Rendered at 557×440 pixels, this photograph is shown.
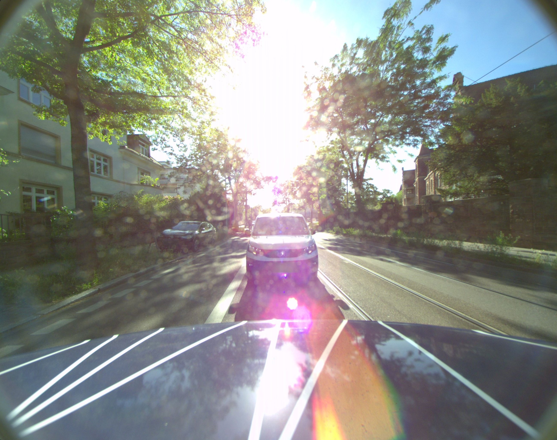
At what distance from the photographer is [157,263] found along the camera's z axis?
7.53m

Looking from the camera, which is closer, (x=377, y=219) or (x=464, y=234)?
(x=464, y=234)

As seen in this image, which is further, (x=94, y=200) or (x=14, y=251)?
(x=94, y=200)

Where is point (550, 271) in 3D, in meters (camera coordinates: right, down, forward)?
(7.03, 1.29, 5.08)

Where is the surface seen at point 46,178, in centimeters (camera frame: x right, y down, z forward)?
(-1386, -256, 1161)

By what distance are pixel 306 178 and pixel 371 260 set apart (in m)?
24.2

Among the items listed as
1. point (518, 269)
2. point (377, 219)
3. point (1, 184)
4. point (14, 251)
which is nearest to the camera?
point (518, 269)

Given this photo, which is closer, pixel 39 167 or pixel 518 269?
pixel 518 269

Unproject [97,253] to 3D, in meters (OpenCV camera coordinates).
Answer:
(-5.63, 0.97, 6.04)

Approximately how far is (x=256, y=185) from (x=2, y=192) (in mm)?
30680

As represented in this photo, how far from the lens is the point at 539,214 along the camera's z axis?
754cm

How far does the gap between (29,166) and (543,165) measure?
29067 millimetres

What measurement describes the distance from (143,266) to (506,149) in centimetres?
1995

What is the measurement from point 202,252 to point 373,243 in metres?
10.6

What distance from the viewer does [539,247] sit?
24.6 ft

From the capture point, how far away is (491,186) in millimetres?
14837

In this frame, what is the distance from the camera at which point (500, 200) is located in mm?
8799

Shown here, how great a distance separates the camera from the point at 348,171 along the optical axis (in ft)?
50.6

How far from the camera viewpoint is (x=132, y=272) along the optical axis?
6071mm

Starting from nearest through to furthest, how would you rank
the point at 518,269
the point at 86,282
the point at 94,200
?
the point at 86,282 < the point at 518,269 < the point at 94,200

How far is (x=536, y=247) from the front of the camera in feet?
24.9

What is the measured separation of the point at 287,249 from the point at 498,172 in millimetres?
17461

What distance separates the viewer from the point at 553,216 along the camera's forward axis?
7160mm
